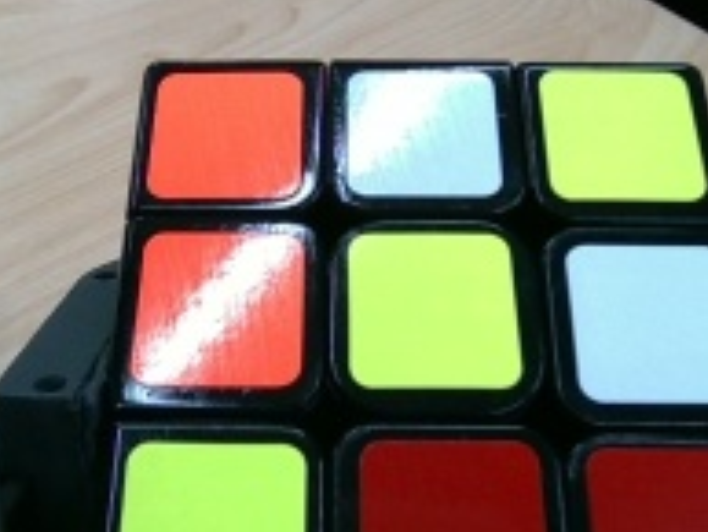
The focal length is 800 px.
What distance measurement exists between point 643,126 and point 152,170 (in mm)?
54

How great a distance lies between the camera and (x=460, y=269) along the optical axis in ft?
0.268

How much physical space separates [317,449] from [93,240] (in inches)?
7.57

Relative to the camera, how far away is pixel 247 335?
7.8 cm

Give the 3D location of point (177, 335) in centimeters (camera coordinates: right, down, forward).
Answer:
(-1.8, 0.7, 7.9)

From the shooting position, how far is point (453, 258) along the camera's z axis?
82 mm

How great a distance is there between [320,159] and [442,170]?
0.043 ft

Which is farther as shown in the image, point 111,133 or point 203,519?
point 111,133

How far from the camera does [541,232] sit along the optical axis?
0.287 ft

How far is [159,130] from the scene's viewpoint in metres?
0.089

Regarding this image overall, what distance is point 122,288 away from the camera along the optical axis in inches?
3.19

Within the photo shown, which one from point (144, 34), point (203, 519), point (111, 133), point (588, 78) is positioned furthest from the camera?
point (144, 34)

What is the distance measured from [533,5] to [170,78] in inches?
15.20

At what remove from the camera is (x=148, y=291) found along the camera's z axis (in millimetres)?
81

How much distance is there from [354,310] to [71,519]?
34 millimetres

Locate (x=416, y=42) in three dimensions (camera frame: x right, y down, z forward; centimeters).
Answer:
(2.9, -10.6, 38.3)

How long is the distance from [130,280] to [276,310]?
0.016m

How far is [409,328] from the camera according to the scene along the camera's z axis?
0.079 m

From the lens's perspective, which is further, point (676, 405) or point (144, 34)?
point (144, 34)

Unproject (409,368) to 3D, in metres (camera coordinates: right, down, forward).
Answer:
(0.005, 0.010, 0.077)

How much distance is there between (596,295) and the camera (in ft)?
0.265

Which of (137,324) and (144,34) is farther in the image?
(144,34)

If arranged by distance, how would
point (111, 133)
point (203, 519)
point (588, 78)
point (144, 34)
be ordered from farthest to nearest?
point (144, 34) → point (111, 133) → point (588, 78) → point (203, 519)
